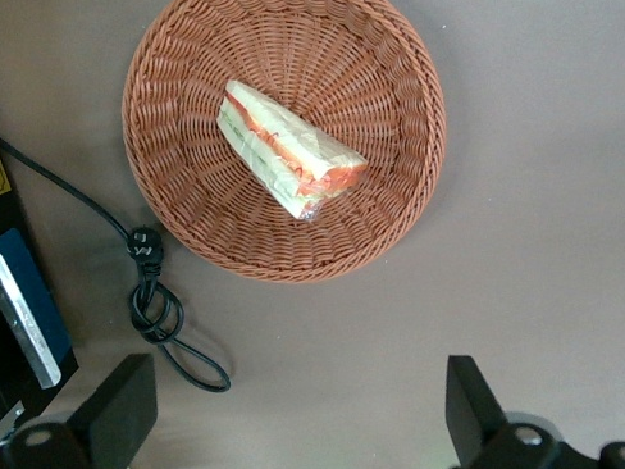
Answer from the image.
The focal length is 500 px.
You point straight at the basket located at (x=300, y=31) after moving 0.9 in to the left and 6.3 in up.
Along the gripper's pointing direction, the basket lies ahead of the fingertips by 12.7 in.
